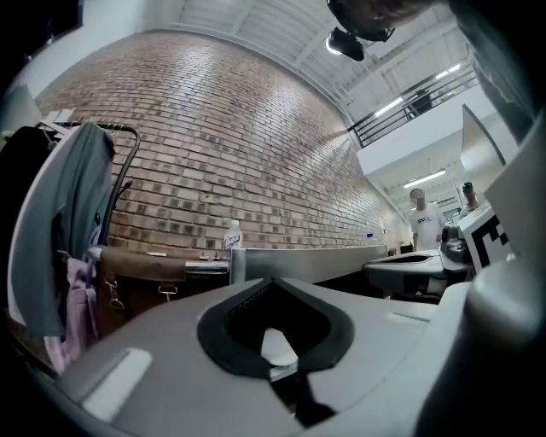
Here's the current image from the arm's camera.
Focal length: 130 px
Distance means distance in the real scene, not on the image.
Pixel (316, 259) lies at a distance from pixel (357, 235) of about 58.6 inches.
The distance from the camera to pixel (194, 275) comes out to 7.2 inches.
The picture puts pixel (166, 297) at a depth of 6.0 inches.
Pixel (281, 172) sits 39.1 inches from the camera.
